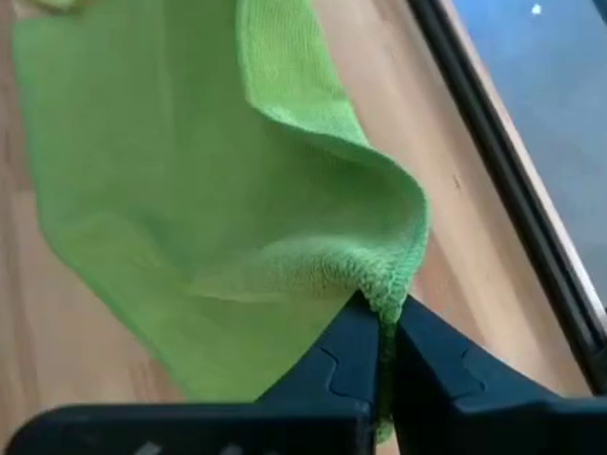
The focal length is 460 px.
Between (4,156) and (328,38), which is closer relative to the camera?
(4,156)

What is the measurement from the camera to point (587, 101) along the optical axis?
145.6 cm

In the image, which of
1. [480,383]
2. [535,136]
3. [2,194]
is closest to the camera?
[480,383]

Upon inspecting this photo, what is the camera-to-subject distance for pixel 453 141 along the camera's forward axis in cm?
38.4

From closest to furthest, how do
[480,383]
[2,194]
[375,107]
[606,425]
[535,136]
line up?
[606,425] < [480,383] < [2,194] < [375,107] < [535,136]

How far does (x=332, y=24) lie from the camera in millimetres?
407

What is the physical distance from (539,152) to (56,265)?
1.409m

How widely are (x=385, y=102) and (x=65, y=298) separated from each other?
0.283m

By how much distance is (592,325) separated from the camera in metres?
0.346

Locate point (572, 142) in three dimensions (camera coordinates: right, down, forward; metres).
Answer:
(0.855, -0.271, 1.400)

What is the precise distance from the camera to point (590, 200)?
1.340 m

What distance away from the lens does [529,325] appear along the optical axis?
34.2cm

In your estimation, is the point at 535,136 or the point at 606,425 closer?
the point at 606,425

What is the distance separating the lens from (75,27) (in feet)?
1.215

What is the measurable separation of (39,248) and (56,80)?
13.1cm

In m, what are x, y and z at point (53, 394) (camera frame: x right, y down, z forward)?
(-0.154, 0.103, 0.294)

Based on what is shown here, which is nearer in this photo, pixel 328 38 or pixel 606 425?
pixel 606 425

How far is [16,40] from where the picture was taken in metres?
0.364

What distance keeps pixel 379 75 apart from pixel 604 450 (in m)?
0.394

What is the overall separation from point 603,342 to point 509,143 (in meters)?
0.176

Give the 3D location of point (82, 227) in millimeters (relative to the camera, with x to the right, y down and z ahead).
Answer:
(-150, 0, 325)

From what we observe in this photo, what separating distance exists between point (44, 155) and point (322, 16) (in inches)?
9.95

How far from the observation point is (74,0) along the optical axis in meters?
0.375
